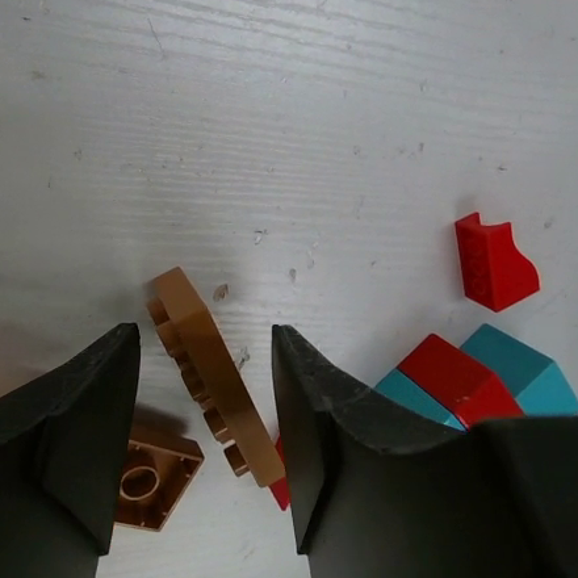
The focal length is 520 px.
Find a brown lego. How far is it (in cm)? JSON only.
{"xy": [187, 330], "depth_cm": 12.7}
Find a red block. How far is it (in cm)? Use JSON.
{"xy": [464, 386], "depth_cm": 17.0}
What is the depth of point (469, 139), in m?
0.169
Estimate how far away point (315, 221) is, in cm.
16.2
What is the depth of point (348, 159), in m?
0.158
